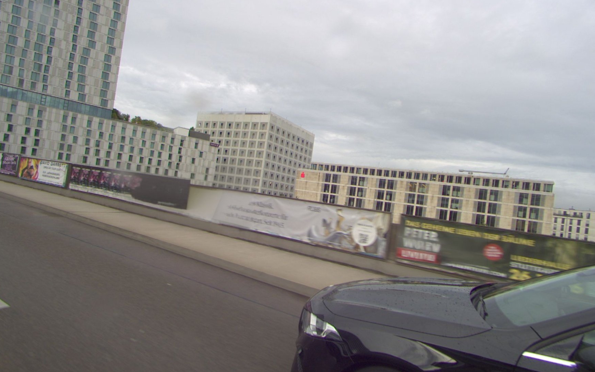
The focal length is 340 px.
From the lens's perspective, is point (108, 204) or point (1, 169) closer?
point (108, 204)

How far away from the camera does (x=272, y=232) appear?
7.86 m

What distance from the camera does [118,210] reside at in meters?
10.6

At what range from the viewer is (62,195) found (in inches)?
495

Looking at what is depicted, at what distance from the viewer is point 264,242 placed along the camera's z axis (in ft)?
26.2

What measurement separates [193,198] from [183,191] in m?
0.45

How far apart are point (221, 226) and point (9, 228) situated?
422cm

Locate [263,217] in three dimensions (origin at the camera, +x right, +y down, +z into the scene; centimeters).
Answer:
(-86, 72, 804)

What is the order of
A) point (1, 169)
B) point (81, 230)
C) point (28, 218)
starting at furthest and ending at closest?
1. point (1, 169)
2. point (28, 218)
3. point (81, 230)

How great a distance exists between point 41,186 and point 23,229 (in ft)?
26.4

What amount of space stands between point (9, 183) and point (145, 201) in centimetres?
851

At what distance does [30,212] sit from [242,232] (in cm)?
574

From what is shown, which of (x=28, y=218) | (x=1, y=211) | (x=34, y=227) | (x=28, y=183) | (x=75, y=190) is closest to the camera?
(x=34, y=227)

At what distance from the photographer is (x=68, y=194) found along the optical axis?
490 inches

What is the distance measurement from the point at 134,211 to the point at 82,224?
2.17 metres

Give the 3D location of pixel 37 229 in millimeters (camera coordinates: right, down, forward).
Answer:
(-5419, 860, 6977)

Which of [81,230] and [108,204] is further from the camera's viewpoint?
[108,204]

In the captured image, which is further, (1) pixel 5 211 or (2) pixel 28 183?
(2) pixel 28 183

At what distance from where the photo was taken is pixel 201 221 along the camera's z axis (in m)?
9.02

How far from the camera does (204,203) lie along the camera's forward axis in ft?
29.6

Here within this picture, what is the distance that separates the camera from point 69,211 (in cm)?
910

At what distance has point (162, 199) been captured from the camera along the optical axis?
982 centimetres

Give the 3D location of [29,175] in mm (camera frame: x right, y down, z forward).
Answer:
(-11181, -416, 13975)
